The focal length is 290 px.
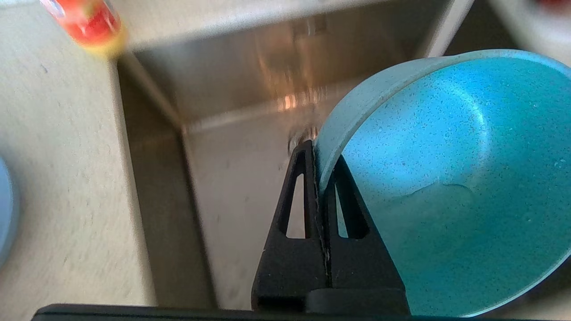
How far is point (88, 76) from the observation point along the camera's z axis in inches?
12.22

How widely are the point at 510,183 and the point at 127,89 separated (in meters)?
0.364

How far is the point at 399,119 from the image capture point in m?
0.153

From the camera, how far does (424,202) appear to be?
16.9 cm

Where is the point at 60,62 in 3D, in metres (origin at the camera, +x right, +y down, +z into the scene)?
(-0.248, -0.113, 0.315)

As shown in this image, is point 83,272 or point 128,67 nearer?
point 83,272

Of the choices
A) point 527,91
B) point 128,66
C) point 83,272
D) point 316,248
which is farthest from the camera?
point 128,66

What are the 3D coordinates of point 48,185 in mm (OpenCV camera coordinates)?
(-221, 19, 267)

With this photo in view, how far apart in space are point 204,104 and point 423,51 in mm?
362

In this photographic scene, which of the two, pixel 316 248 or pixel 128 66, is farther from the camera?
pixel 128 66

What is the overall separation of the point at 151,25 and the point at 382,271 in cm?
37.0

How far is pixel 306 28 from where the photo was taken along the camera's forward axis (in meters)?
0.381

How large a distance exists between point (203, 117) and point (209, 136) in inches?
1.37

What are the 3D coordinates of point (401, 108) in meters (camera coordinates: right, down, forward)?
(0.060, -0.029, 0.150)

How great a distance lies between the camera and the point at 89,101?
0.985 ft

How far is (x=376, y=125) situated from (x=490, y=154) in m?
0.064

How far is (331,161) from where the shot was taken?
0.345ft

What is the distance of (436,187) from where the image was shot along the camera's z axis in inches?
6.65

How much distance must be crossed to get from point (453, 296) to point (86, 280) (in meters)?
0.270

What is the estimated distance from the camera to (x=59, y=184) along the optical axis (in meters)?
0.268

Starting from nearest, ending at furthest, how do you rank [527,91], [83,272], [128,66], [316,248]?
[316,248], [527,91], [83,272], [128,66]

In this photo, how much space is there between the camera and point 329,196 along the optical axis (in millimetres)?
104
